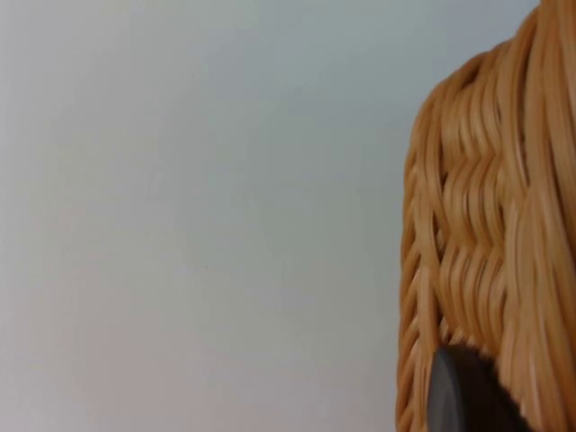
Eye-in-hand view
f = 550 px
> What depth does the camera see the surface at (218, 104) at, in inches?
~10.6 inches
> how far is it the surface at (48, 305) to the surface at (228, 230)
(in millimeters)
~82 millimeters
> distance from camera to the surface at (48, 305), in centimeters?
~22.5 centimeters
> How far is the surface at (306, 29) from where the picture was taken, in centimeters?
~29.4 centimeters
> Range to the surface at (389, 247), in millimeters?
~289 millimeters
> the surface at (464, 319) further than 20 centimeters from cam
No
